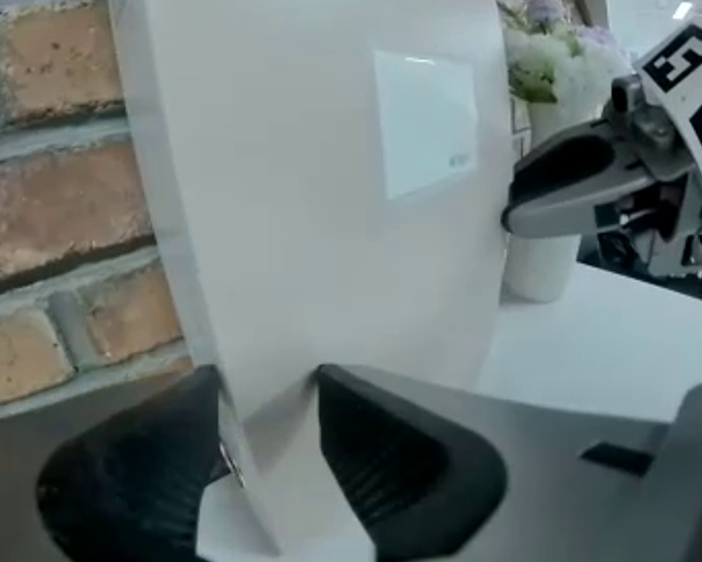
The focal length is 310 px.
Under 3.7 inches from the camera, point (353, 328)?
No.
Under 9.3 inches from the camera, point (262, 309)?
Yes.
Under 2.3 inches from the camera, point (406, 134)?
No.
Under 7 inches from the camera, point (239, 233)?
Yes.
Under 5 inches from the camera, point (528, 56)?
No.
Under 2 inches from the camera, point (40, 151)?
No.
